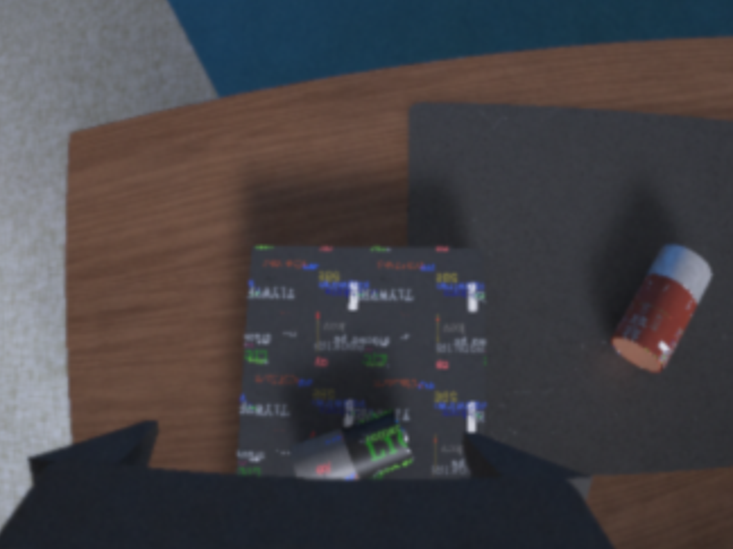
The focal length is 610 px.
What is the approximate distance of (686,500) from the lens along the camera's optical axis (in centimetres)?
29.3

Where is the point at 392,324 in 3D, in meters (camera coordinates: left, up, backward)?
(-0.013, -0.024, -0.294)

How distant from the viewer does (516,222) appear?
1.101 feet

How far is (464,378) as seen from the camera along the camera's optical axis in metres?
0.286

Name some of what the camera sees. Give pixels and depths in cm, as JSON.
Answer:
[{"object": "book", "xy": [363, 351], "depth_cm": 29.2}, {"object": "battery", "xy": [354, 450], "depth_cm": 25.5}]

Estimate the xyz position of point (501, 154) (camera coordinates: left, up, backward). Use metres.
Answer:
(-0.080, 0.070, -0.346)

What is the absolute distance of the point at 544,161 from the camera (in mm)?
344

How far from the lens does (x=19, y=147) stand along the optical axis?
133.3 cm

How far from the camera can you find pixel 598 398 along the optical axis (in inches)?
12.15

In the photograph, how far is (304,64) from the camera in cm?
88.4

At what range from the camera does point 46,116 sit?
1.351 metres
